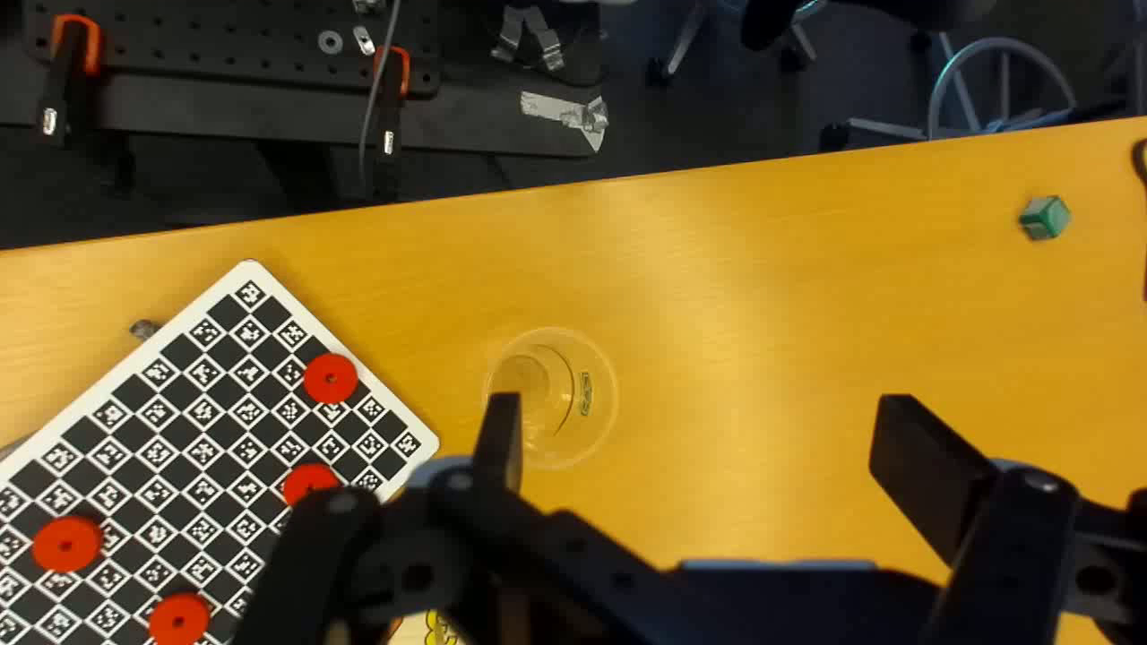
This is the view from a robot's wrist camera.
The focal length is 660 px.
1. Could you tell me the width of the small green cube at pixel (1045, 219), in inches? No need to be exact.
Approximately 2in.
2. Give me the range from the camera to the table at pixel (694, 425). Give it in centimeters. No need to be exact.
Estimated at 59cm.
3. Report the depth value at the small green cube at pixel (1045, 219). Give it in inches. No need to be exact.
27in.
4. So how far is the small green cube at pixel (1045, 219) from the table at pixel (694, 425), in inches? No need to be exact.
Around 17in.
